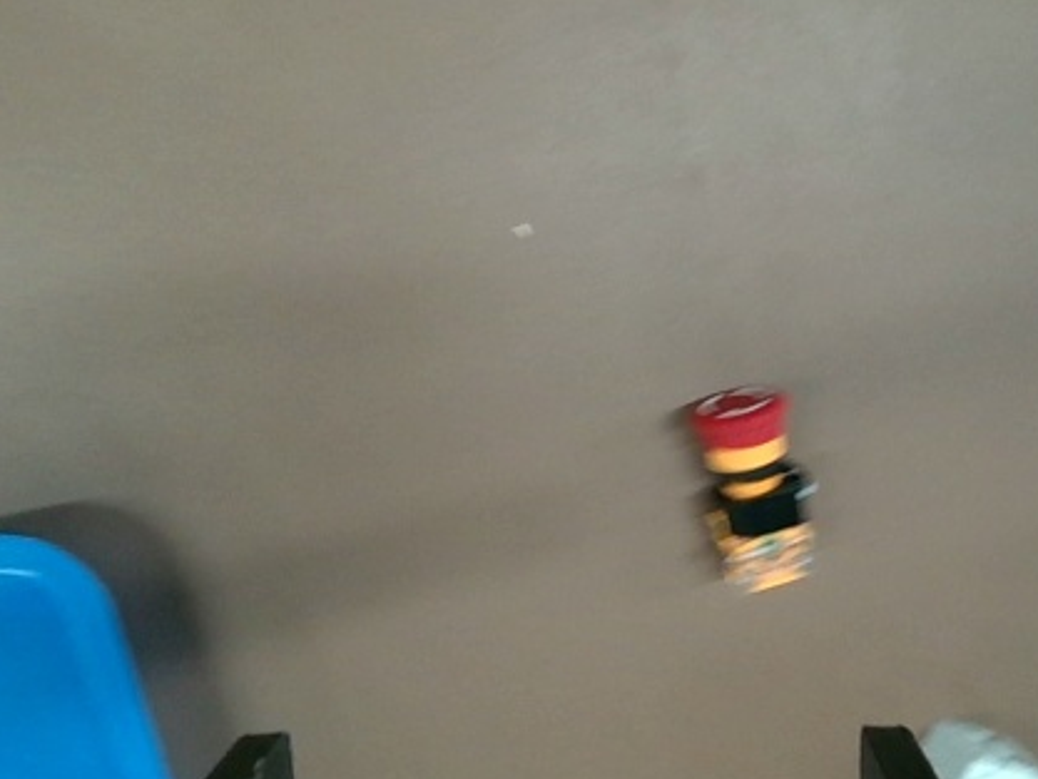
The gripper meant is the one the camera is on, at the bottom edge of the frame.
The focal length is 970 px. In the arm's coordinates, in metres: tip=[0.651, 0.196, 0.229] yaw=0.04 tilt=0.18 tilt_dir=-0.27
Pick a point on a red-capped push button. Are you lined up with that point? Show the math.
Red-capped push button: pixel (750, 484)
Going straight down, the gripper lands at: (511, 450)
Offset right in the image ~ 0.093 m
Offset up in the image ~ -0.013 m
Image right, in the arm's axes = (cos(yaw), sin(yaw)) = (cos(0.04), sin(0.04)) = (0.999, 0.040)
Image up, in the arm's axes = (-sin(yaw), cos(yaw)) = (-0.040, 0.999)
Move = offset right * image right + offset up * image up = 0.093 * (0.999, 0.040) + (-0.013) * (-0.040, 0.999) = (0.093, -0.009) m
Target = tip + move = (0.651, 0.196) + (0.093, -0.009) = (0.744, 0.187) m
Length of the move = sqrt(0.093**2 + (-0.009)**2) = 0.093 m
Lined up (within 0.02 m)? 0.093 >= 0.02, so no
